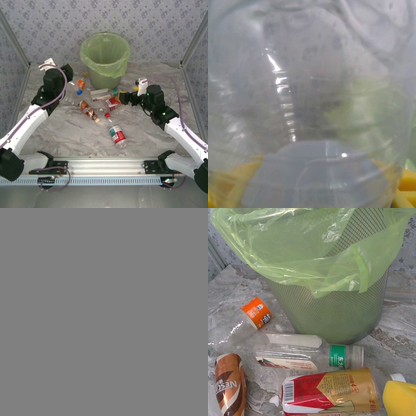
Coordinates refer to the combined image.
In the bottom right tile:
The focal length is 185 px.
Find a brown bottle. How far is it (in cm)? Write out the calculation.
Location: (230, 390)
Edge pixels: (216, 395), (246, 393)
Span in pixels = √((246 − 216)² + (395 − 393)²) = 30 px
Real span ≈ 5.4 cm
Distance from the camera = focal length × real span ÷ span in pixels = 185 × 5.4 ÷ 30 = 33.3 cm
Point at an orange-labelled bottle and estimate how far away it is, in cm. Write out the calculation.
Location: (256, 313)
Edge pixels: (232, 315), (249, 336)
Span in pixels = √((249 − 232)² + (336 − 315)²) = 27 px
Real span ≈ 7.0 cm
Distance from the camera = focal length × real span ÷ span in pixels = 185 × 7.0 ÷ 27 = 48.0 cm
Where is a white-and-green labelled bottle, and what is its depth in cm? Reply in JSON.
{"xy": [305, 354], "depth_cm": 32.8}
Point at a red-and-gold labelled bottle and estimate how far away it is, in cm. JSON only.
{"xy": [329, 394], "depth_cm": 26.1}
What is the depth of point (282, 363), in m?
0.343
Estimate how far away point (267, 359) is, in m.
0.346
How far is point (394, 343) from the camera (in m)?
0.350
